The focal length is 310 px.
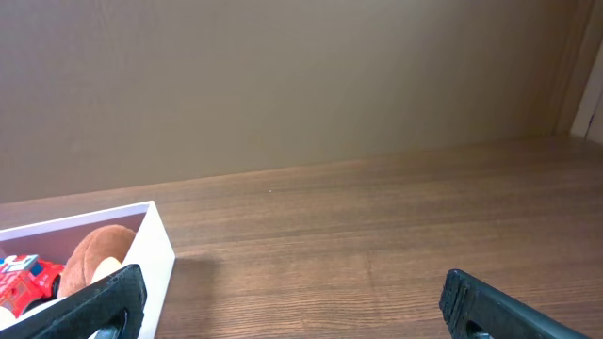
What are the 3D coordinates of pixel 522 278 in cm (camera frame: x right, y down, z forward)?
(23.0, 11.3, 31.1)

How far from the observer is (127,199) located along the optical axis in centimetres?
59.8

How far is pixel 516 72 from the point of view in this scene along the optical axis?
57.0cm

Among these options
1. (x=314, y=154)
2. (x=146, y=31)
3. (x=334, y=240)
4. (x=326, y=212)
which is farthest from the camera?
(x=314, y=154)

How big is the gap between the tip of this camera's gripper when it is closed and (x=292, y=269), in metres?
0.285

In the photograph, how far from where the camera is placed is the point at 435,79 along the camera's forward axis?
1.881 feet

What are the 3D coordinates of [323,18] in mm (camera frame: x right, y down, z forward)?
(43, -258, 523)

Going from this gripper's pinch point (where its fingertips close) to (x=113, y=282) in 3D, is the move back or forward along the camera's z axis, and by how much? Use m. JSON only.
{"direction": "back", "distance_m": 0.017}

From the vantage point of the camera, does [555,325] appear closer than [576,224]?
Yes

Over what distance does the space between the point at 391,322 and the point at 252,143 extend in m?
0.425

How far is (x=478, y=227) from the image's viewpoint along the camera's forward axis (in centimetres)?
39.1

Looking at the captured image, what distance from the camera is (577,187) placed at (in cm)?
44.0

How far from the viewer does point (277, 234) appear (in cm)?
43.5

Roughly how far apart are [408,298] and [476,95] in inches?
17.97

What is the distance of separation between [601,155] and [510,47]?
241 millimetres

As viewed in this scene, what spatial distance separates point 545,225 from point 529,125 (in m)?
0.329

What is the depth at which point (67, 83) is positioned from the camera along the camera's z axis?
21.85 inches

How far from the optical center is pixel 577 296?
0.936ft

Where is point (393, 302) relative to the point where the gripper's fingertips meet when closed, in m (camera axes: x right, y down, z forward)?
(0.095, 0.100, 0.210)

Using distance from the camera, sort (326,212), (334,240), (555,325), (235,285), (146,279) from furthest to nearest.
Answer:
(326,212) → (334,240) → (235,285) → (146,279) → (555,325)

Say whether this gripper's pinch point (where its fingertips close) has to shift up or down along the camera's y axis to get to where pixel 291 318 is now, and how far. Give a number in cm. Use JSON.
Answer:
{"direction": "down", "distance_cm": 11.5}

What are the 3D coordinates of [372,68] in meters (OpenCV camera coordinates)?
(0.136, -0.184, 0.561)

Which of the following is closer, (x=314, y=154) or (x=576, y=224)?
(x=576, y=224)

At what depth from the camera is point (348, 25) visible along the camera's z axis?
529 millimetres

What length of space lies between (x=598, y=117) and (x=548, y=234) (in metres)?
0.372

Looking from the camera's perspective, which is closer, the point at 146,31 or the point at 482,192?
the point at 482,192

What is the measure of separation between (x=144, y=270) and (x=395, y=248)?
11.17 inches
